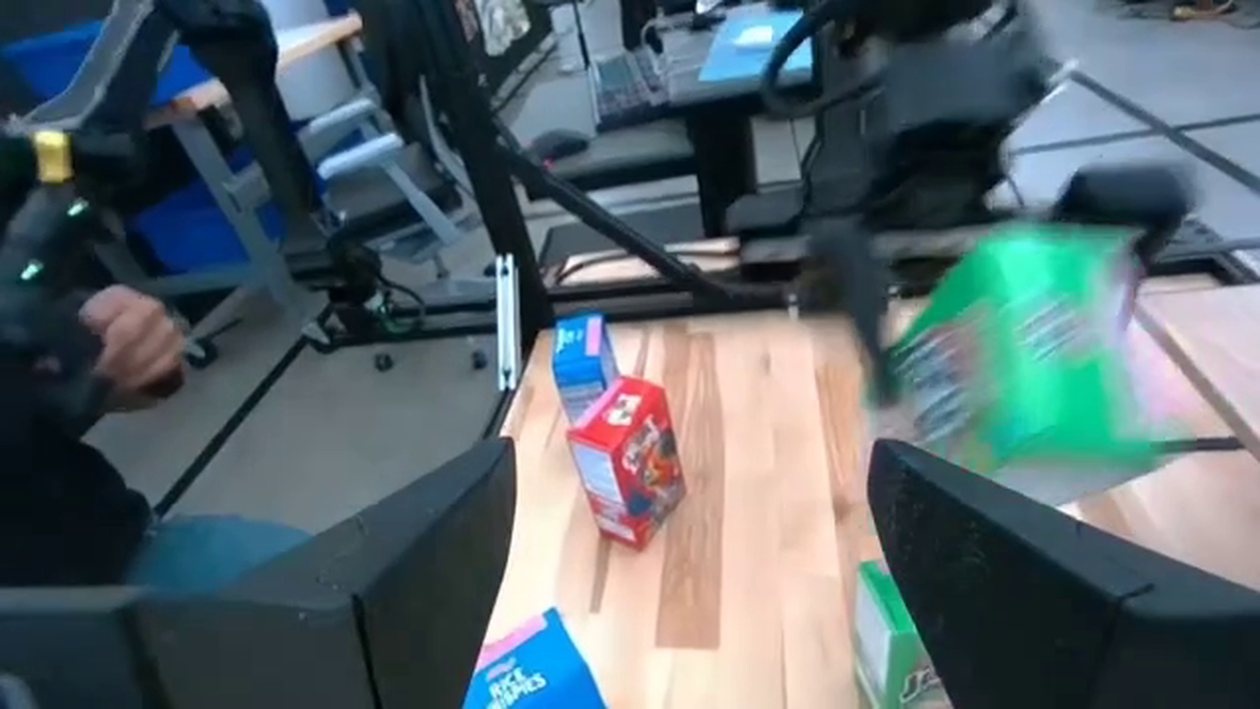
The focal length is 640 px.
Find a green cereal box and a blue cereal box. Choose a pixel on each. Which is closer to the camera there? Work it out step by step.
Green cereal box: pixel (1020, 404), depth ~ 17.0 cm
Blue cereal box: pixel (532, 676), depth ~ 32.2 cm
Depths: 17.0 < 32.2
Closer to the camera: green cereal box
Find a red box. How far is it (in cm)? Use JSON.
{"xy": [623, 442], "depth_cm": 45.5}
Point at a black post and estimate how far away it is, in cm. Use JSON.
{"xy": [457, 77], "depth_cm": 59.9}
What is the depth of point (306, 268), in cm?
76.4
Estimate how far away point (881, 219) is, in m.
0.289
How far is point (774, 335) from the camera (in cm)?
70.8
